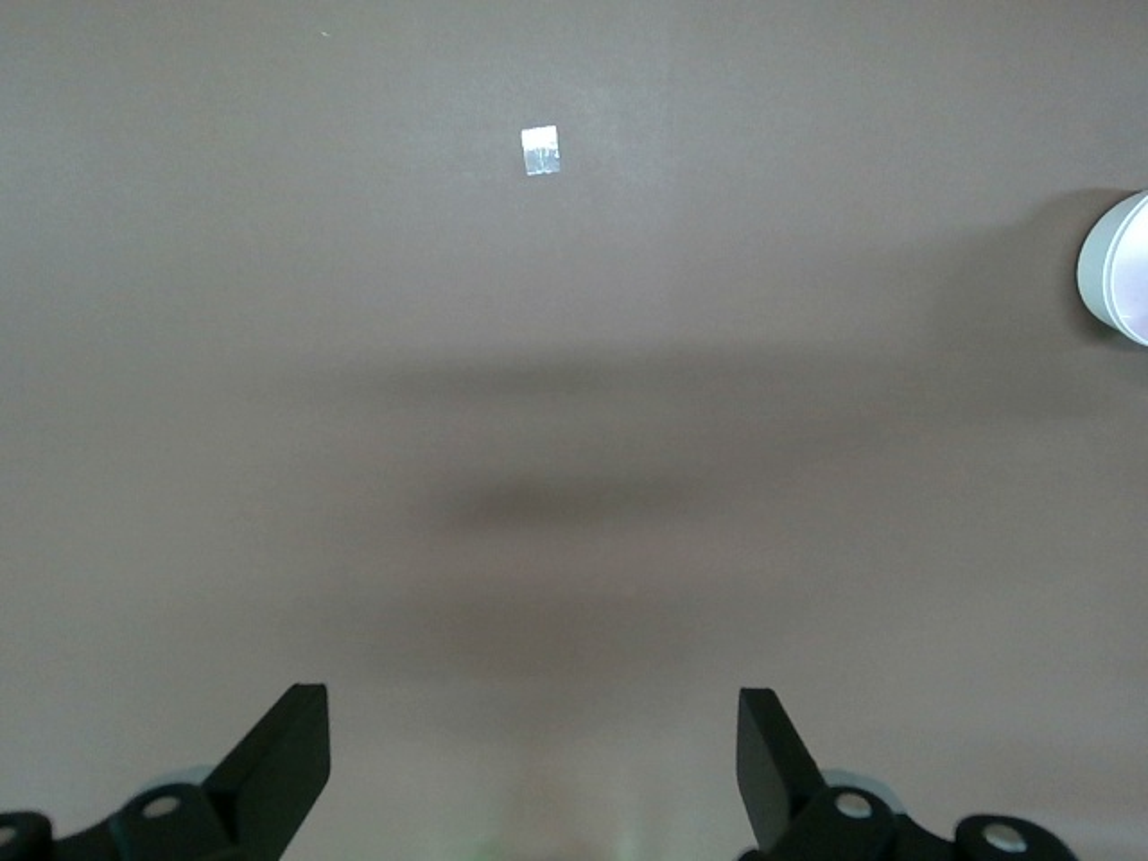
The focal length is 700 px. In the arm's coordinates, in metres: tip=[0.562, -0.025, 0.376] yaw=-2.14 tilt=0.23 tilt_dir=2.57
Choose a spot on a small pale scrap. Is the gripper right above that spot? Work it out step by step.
Small pale scrap: pixel (540, 142)
Where the gripper would land: (564, 366)
Gap right in the image ≈ -0.013 m
Gap up in the image ≈ 0.157 m
Image right, in the arm's axes = (cos(yaw), sin(yaw)) = (cos(-2.14), sin(-2.14)) = (-0.539, -0.842)
Image up, in the arm's axes = (-sin(yaw), cos(yaw)) = (0.842, -0.539)
Move = gap right · image right + gap up · image up = -0.013 · (-0.539, -0.842) + 0.157 · (0.842, -0.539) = (0.139, -0.074) m
Goal = tip + move = (0.562, -0.025) + (0.139, -0.074) = (0.701, -0.099) m
Distance to move = √(0.139² + (-0.074)²) = 0.157 m
Lined up (within 0.02 m)? 0.157 ≥ 0.02, so no
